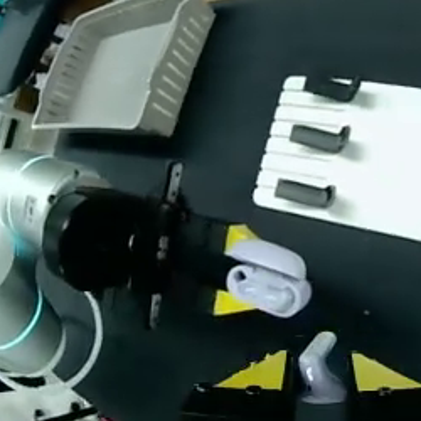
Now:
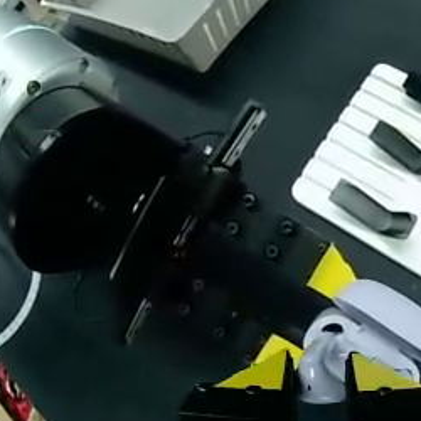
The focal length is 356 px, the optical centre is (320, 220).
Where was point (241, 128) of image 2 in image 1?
[170, 178]
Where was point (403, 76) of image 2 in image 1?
[303, 80]
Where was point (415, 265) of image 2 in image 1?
[359, 222]
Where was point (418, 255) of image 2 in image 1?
[358, 213]
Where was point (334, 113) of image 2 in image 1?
[266, 130]
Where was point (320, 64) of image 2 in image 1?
[247, 96]
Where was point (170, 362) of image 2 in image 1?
[210, 356]
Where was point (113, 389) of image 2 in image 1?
[178, 393]
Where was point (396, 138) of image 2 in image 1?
[309, 132]
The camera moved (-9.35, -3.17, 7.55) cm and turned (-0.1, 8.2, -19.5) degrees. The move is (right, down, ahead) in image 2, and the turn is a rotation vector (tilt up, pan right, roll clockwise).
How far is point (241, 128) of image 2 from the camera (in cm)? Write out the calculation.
Match in image 1: (170, 178)
Lens distortion: too large to triangulate
Depth by eye ~ 15.6 cm
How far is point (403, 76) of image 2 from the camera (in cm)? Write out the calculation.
Match in image 1: (303, 80)
Lens distortion: too large to triangulate
Depth by eye ~ 31.5 cm
